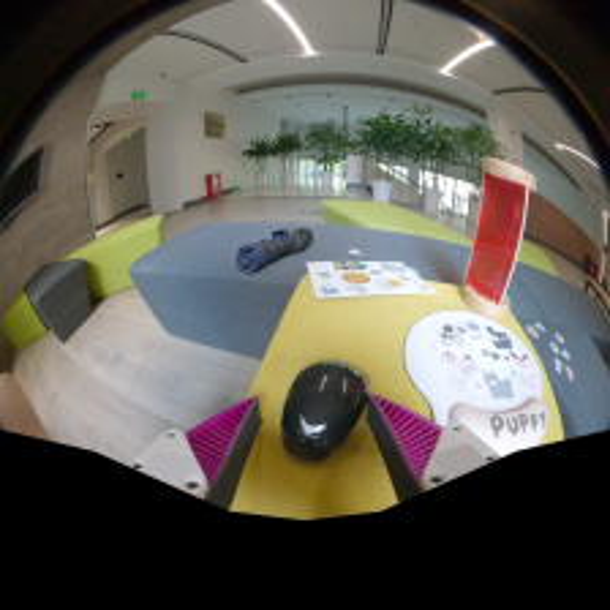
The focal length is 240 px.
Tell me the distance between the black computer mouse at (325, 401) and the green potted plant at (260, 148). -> 6844 mm
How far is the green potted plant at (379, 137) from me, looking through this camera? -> 2942 mm
